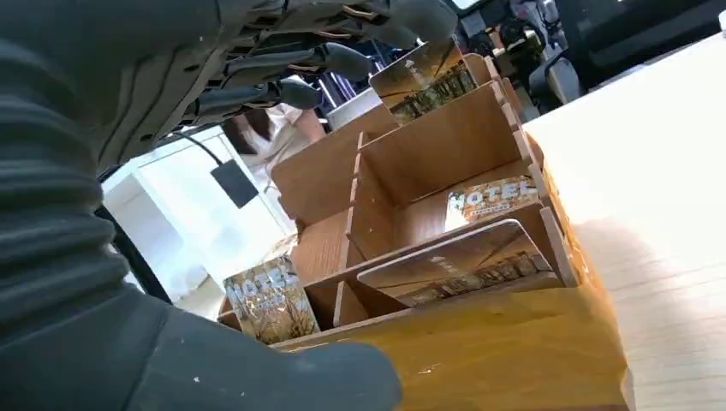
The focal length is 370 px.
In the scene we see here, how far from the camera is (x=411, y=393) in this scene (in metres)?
0.169

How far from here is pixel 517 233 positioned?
10.7cm
